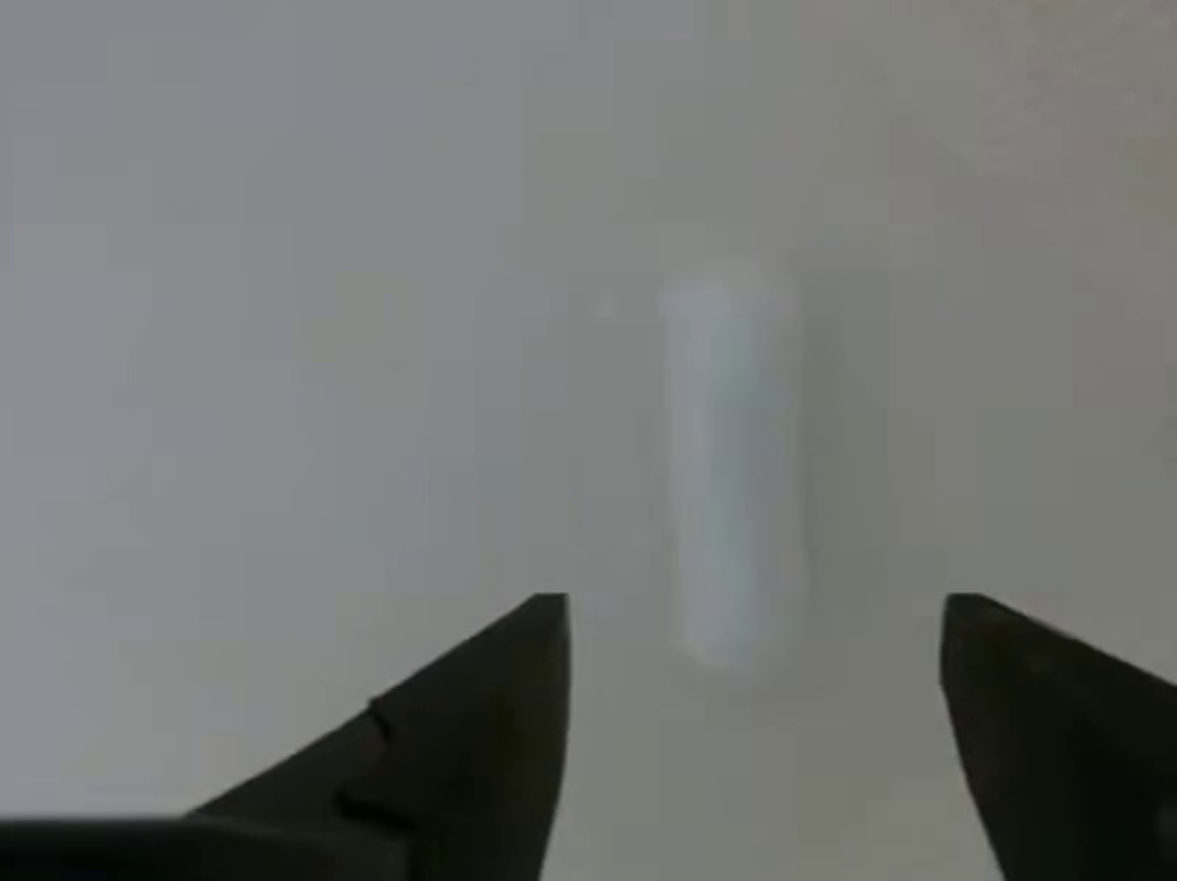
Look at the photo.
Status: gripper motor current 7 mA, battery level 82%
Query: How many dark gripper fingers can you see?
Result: Two fingers
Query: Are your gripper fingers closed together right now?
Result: No, there is a wide gap between them.
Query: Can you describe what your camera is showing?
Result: A small, pale, slender object lies on a plain greyish surface, with dark gripper fingers reaching in from the bottom of the view.
Query: how long is the small white tube @ <741, 467> actually, not in the image
Result: 8.9 cm end to end.
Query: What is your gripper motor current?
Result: 7 mA
